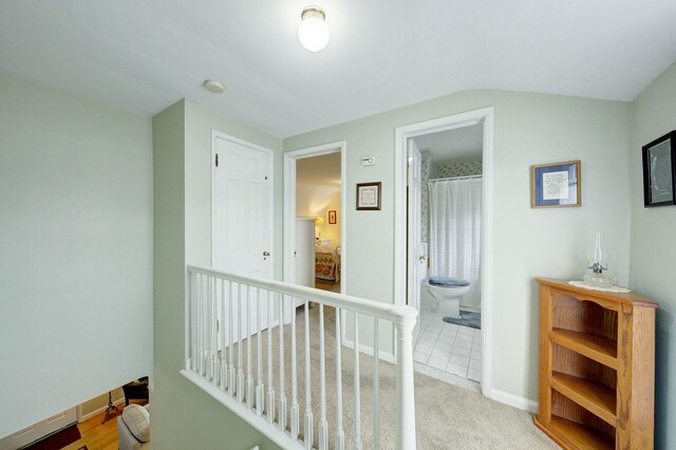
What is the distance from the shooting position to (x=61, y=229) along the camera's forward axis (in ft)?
6.23

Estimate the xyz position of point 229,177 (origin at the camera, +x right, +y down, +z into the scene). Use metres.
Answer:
(-1.08, -0.47, 2.38)

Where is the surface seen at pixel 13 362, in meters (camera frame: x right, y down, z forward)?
(-2.34, 0.99, 1.72)

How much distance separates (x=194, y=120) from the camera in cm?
209

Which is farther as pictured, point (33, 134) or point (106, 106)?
point (106, 106)

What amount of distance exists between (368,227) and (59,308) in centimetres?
261

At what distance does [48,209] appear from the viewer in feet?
6.04

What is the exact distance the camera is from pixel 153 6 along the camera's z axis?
118 cm

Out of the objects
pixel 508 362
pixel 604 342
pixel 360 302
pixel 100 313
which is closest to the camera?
pixel 360 302

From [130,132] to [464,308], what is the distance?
471cm

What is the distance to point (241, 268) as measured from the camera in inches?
98.2

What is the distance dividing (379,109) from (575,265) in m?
1.86

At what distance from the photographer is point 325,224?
7.50 meters

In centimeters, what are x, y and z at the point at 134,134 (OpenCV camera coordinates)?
(-193, -86, 227)

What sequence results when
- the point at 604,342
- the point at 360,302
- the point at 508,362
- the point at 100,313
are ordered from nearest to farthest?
the point at 360,302 → the point at 604,342 → the point at 508,362 → the point at 100,313

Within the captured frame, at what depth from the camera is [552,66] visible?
135 cm

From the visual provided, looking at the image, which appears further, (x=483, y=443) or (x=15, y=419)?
(x=15, y=419)

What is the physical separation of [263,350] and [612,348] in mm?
2475

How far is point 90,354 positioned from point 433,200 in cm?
457

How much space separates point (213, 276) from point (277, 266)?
3.57 ft

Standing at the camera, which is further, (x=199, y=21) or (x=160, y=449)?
(x=160, y=449)

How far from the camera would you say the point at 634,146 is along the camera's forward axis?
137cm

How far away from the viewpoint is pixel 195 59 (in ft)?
5.11
